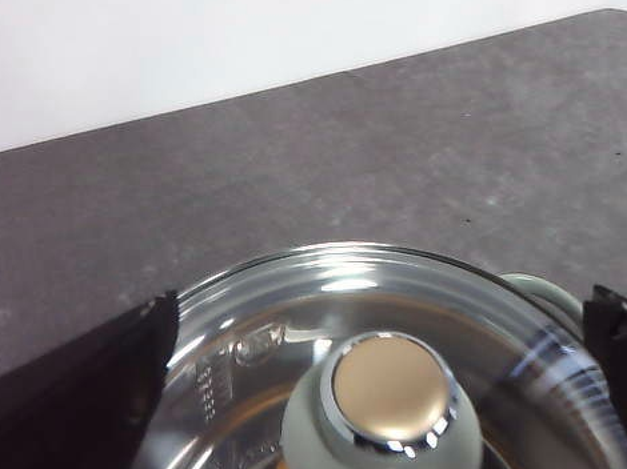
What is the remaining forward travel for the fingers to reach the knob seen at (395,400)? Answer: Looks like 4.5 cm.
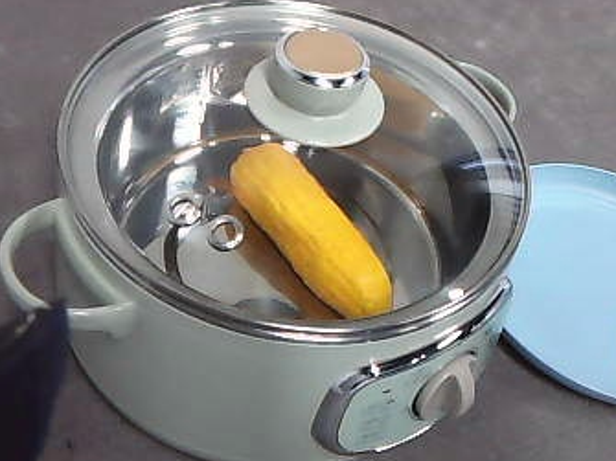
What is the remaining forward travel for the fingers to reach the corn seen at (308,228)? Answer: Looks like 30.5 cm.
